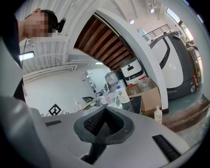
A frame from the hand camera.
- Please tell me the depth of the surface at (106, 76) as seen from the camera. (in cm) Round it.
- 179 cm
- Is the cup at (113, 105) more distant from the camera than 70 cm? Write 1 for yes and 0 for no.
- 0
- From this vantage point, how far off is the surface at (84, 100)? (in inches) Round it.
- 93 in
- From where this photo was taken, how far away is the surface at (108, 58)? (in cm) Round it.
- 214 cm
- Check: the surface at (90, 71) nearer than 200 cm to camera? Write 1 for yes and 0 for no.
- 0
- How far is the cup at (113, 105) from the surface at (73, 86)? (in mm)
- 2537 mm
